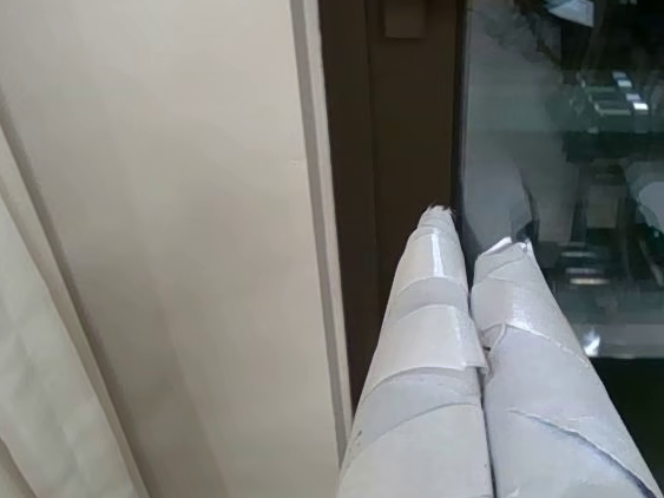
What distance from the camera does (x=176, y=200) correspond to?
1.795 feet

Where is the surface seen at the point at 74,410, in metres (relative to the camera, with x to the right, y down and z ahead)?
(-0.173, 0.110, 0.524)

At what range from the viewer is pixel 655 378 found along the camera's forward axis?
2.524 ft

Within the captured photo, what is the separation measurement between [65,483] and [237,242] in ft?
0.682

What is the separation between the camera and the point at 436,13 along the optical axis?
1.806 feet

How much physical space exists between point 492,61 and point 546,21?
48mm

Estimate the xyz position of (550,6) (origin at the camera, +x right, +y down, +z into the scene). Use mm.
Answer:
(158, -173, 557)

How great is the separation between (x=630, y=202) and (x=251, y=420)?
383mm

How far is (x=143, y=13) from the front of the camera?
0.473 meters

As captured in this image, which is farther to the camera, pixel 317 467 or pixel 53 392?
pixel 317 467

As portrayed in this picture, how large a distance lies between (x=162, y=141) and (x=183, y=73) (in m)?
0.050

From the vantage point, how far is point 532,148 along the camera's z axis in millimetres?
624

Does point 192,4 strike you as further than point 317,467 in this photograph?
No

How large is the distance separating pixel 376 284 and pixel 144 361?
8.28 inches

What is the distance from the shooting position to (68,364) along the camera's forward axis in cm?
51.3

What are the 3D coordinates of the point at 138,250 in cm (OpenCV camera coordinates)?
(-13.9, 0.3, 57.4)

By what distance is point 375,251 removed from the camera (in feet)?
2.194

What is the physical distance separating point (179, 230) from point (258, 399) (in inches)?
7.13

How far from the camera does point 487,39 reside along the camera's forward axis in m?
0.572

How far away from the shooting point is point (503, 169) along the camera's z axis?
0.636 metres
